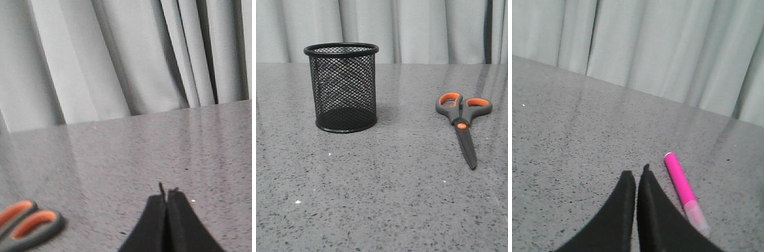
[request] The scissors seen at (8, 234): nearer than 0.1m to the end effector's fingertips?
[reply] no
